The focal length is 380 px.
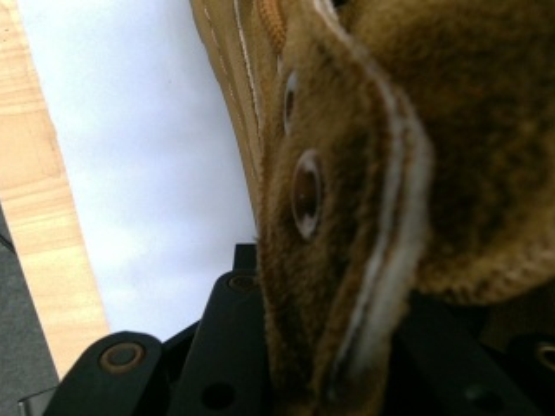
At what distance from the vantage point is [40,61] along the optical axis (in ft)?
0.558

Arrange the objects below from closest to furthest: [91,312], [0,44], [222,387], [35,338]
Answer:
[222,387] < [0,44] < [91,312] < [35,338]

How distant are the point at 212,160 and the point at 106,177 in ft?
0.174

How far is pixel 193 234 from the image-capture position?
191mm

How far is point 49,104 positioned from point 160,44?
60 millimetres

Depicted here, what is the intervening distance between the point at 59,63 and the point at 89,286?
11.8 cm

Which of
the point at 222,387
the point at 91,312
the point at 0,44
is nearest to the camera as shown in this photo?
the point at 222,387

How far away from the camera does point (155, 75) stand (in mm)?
174

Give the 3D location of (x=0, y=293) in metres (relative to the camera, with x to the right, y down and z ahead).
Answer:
(-0.649, 0.201, 0.858)

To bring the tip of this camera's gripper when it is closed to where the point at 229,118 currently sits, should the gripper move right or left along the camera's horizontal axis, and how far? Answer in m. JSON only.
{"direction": "left", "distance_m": 0.029}

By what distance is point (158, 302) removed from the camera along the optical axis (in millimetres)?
197

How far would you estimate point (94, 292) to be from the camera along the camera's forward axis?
209 mm

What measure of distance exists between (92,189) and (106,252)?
3.3 cm

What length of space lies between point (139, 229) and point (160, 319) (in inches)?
1.99

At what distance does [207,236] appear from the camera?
0.627 ft

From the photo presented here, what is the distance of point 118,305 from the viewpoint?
19.7 cm

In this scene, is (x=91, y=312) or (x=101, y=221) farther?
(x=91, y=312)

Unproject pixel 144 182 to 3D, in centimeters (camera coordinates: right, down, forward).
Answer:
(-6.6, -1.2, 18.4)

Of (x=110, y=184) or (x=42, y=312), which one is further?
(x=42, y=312)

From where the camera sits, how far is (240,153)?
0.592 ft

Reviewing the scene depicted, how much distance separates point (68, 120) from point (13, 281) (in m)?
0.877

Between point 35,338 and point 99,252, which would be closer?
point 99,252

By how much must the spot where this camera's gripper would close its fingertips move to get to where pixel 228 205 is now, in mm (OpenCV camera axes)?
(-31, -9, 75)

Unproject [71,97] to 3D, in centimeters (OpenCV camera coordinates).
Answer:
(-9.7, -5.2, 17.4)

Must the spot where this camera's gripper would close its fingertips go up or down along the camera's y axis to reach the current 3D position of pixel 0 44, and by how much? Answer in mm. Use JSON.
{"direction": "up", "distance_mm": 90}

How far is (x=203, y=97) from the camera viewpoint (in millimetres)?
178

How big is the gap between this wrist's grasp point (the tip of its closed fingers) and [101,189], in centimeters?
11.8
